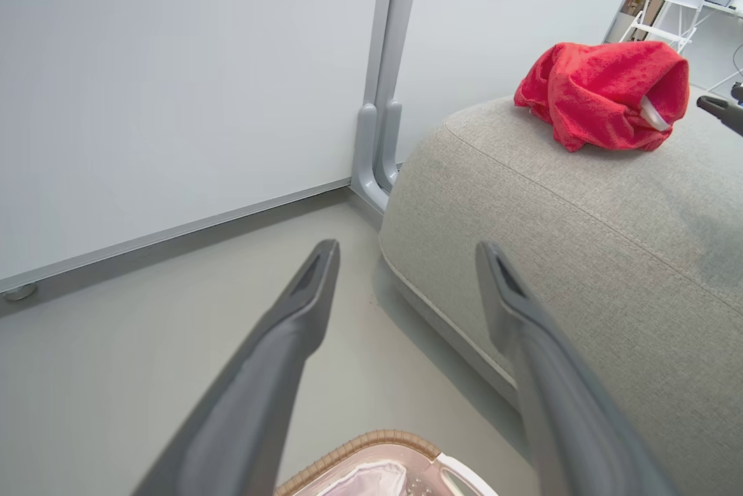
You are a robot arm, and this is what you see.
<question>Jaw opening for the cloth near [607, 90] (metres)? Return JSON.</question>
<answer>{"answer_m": 0.103}</answer>
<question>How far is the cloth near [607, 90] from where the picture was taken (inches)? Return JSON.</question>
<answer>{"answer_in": 13.4}</answer>
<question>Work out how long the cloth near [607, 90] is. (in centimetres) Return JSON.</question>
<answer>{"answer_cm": 17.7}</answer>
